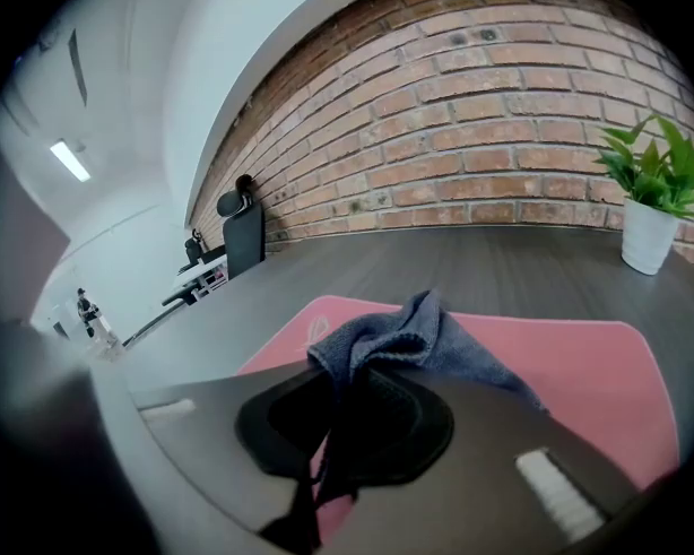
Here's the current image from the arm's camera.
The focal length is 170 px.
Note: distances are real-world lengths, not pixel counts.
A straight line from point (301, 376) to point (202, 315) would be 0.406 metres long.
Measured in 3D, the distance from point (270, 366) to point (191, 277) is 1.220 metres.
From the viewpoint of this photo, point (334, 338) is 0.106 metres away.
The range from the camera to point (191, 277) is 0.913 metres.
The estimated distance from point (399, 216) to point (218, 205) is 0.987 metres.
By my estimate, point (301, 376) is 0.073 metres from the camera.
In terms of distance to the camera, between point (399, 216) and point (270, 366) the larger belongs to point (399, 216).
Seen from the camera, point (202, 315) lies at a depth of 0.326 metres.
